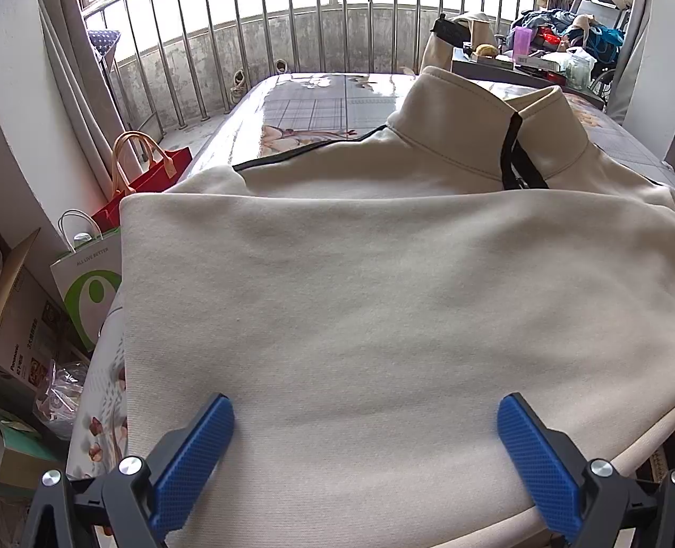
Give the pixel coordinates of the white paper bag. (88, 282)
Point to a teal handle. I can't spot any teal handle.
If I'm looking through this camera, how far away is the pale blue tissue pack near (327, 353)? I'd need a view that shows the pale blue tissue pack, and this one doesn't.
Depth of the cream jacket near (415, 324) from the viewer? 12.3 cm
Tell me how far into the scene the table near (308, 107) sits, measured from the camera. 32.8 cm
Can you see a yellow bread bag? no
